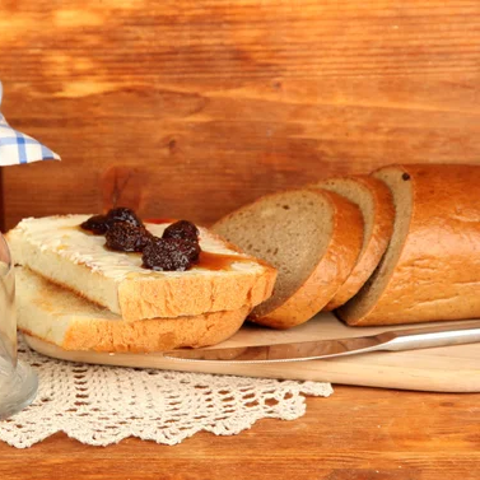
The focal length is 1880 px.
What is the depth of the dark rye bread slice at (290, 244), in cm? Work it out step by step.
Endpoints: (239, 249), (356, 205)
Real size: about 6.3 cm
Apparent size = sqrt((356 - 239)^2 + (249 - 205)^2) = 125 px
Depth = focal length * real size / apparent size = 1880 * 6.3 / 125 = 94.8 cm
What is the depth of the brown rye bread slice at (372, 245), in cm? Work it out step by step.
Endpoints: (332, 178), (344, 304)
Real size: about 6.4 cm
Apparent size = sqrt((344 - 332)^2 + (304 - 178)^2) = 127 px
Depth = focal length * real size / apparent size = 1880 * 6.4 / 127 = 94.7 cm
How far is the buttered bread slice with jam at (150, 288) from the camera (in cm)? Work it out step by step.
Endpoints: (11, 257), (274, 284)
Real size: about 12.6 cm
Apparent size = sqrt((274 - 11)^2 + (284 - 257)^2) = 264 px
Depth = focal length * real size / apparent size = 1880 * 12.6 / 264 = 89.7 cm
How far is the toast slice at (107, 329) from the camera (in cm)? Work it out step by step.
Endpoints: (15, 286), (240, 327)
Real size: about 10.9 cm
Apparent size = sqrt((240 - 15)^2 + (327 - 286)^2) = 229 px
Depth = focal length * real size / apparent size = 1880 * 10.9 / 229 = 89.5 cm
